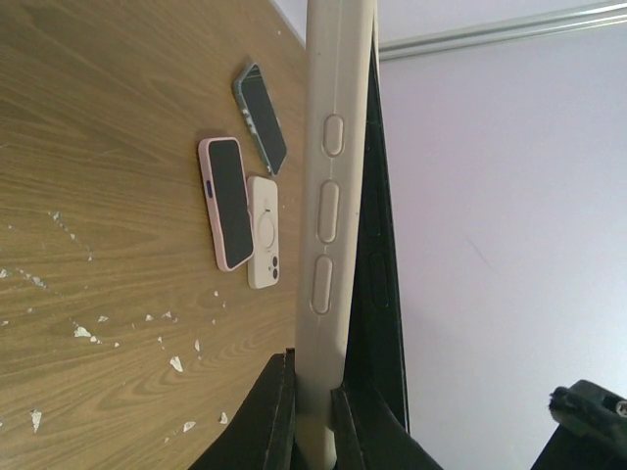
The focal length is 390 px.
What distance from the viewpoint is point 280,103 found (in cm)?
61.5

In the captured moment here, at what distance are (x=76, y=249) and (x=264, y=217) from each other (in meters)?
0.276

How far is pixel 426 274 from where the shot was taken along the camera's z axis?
0.752m

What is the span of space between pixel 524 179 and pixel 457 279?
0.220 metres

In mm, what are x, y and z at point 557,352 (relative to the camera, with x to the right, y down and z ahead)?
(436, 202, 674)

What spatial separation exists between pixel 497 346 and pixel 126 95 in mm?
708

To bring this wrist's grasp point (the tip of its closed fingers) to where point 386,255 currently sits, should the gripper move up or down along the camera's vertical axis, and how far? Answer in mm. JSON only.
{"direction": "up", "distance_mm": 30}

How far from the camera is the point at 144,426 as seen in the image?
0.333 meters

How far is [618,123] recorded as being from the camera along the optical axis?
65.2 cm

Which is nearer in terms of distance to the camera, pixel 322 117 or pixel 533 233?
pixel 322 117

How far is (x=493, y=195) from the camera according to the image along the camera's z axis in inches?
28.18

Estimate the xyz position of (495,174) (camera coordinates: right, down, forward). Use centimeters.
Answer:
(34.3, -12.0, 71.5)

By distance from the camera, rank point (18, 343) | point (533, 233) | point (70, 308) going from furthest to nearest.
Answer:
point (533, 233), point (70, 308), point (18, 343)

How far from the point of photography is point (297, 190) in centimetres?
67.9

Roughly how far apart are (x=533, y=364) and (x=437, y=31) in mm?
646

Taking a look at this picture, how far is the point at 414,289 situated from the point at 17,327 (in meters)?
0.650

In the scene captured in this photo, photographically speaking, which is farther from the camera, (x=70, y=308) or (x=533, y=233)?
(x=533, y=233)

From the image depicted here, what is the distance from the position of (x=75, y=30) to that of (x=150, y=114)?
8.3cm

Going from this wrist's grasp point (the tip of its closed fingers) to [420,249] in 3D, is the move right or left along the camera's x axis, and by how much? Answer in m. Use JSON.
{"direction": "right", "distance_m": 0.213}

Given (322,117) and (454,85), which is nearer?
(322,117)

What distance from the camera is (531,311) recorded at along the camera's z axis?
27.16 inches

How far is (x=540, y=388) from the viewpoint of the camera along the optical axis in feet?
2.238

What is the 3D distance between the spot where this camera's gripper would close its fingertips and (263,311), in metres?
0.462

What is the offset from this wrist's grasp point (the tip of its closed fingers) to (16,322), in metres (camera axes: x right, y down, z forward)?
(-0.184, 0.018, 0.140)

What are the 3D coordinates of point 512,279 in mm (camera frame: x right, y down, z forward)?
(369, 74, 702)

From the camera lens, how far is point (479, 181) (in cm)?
72.5

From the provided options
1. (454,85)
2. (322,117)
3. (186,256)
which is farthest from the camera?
(454,85)
